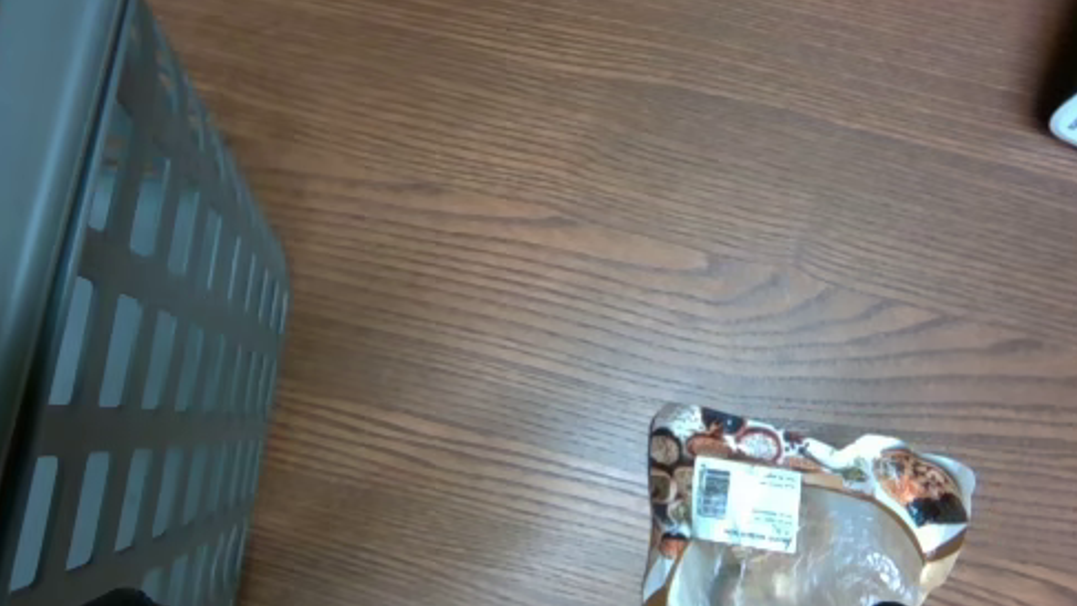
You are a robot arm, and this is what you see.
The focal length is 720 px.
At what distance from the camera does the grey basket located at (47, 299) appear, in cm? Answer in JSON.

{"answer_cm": 10.7}

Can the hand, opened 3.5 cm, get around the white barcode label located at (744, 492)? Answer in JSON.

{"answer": false}

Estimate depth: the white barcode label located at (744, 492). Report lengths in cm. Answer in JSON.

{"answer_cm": 34.0}

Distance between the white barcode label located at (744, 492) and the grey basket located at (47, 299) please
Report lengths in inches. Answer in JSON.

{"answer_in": 11.9}

